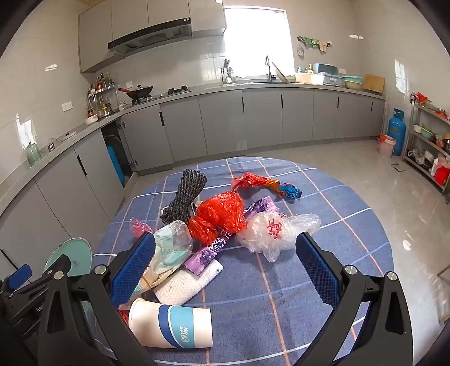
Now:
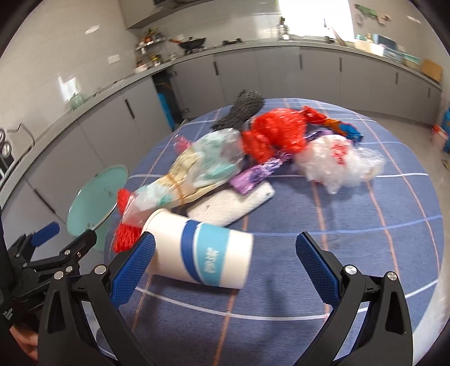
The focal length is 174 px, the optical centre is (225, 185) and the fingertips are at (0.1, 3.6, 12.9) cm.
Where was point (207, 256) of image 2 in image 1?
[181, 332]
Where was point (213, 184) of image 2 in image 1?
[172, 269]
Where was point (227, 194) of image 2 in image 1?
[184, 274]
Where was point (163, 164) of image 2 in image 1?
[122, 244]
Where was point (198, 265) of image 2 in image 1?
[176, 337]
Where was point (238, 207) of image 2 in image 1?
[195, 284]
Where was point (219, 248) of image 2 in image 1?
[188, 325]
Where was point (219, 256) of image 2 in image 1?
[189, 331]
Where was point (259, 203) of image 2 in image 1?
[212, 278]
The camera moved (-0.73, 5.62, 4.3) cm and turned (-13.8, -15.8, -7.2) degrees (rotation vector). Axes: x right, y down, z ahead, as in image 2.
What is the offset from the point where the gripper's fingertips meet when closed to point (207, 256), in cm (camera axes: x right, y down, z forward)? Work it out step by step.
Same point in image 1: (181, 332)
Lens distortion: too large to triangulate
Depth ≈ 12.2 cm
Right of the camera ≈ -1.3 cm
Down from the camera ≈ 5.3 cm
Offset = (right, down, depth) - fingertips = (-1.3, 5.3, 12.2) - (0.1, 3.6, 12.9) = (-1.4, 1.7, -0.7) cm
Would the fingertips close on that exact spot? maybe
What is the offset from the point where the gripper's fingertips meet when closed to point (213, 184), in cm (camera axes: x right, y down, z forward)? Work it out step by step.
Same point in image 1: (172, 269)
Lens distortion: too large to triangulate
Depth ≈ 20.6 cm
Right of the camera = (x - centre x) * depth / focal length = (213 - 225) * 20.6 / 174 = -1.4 cm
Down from the camera = (y - centre y) * depth / focal length = (184 - 185) * 20.6 / 174 = -0.1 cm
Offset = (right, down, depth) - fingertips = (-1.4, -0.1, 20.6) - (0.1, 3.6, 12.9) = (-1.5, -3.7, 7.7) cm
Would the fingertips close on that exact spot? no
